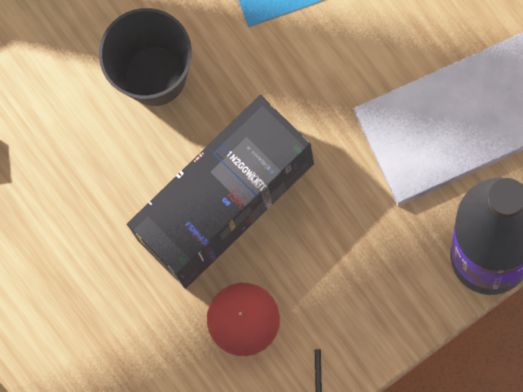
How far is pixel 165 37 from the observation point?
2087mm

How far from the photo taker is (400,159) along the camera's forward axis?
2.064 meters

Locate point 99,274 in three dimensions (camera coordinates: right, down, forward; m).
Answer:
(-0.154, 0.075, 2.082)

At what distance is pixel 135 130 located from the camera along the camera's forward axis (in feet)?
6.909

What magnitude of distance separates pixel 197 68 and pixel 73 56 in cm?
12.2

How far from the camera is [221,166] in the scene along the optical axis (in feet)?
6.550

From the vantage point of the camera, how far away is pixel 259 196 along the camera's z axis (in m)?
2.002

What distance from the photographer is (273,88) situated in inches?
82.90

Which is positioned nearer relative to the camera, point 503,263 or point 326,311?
point 503,263

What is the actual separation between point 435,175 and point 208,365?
0.278 m

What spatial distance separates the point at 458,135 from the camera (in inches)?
81.32

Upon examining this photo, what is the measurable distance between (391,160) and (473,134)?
81 millimetres

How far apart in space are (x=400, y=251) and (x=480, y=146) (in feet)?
0.410

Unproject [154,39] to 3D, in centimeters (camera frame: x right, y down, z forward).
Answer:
(-10.2, -15.0, 209.9)

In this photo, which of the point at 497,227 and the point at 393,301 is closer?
the point at 497,227

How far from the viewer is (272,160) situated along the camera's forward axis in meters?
1.995
